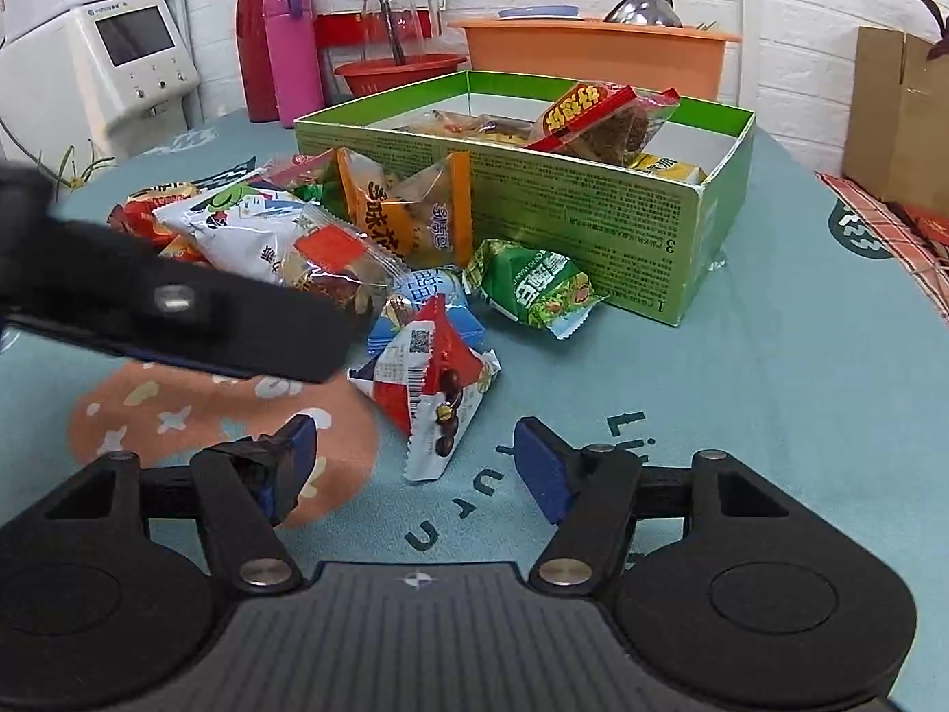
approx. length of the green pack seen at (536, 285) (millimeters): 54
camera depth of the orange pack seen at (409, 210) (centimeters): 23
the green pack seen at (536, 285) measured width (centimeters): 3
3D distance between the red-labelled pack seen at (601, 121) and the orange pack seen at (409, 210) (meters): 0.11
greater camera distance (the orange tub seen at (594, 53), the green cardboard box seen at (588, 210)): orange tub
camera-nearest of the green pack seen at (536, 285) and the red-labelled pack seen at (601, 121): green pack
